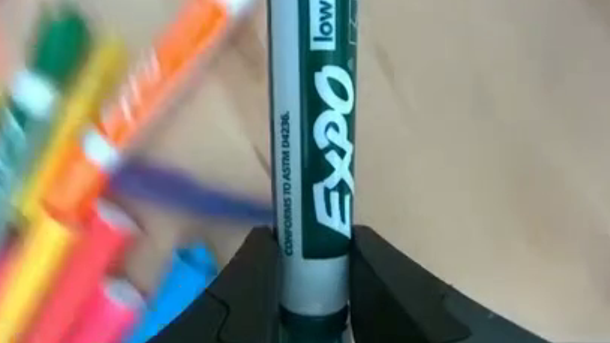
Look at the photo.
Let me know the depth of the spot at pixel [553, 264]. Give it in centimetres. 16.7 cm
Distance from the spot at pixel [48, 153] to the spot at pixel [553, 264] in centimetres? 18.8 cm
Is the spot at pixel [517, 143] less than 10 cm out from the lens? no
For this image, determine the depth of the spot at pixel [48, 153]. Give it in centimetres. 18.6 cm
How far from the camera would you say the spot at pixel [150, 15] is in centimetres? 18.4 cm
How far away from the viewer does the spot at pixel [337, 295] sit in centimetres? 9.4 cm
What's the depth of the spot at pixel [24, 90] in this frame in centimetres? 18.2 cm
